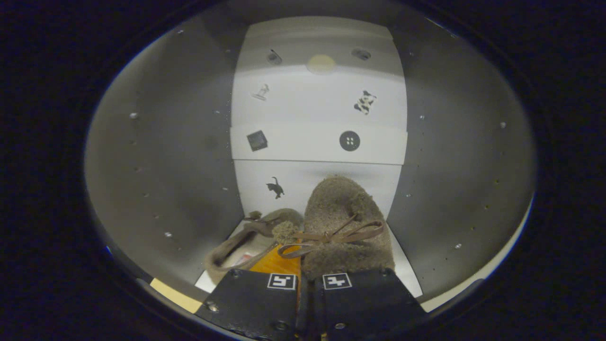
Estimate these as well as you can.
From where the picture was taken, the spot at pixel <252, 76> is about 9 inches away.
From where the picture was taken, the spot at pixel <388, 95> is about 9 inches away.
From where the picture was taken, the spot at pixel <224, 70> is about 7 inches away.
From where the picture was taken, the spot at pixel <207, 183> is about 8 inches away.
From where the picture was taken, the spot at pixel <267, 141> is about 10 inches away.
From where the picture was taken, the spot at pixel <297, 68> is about 9 inches away.
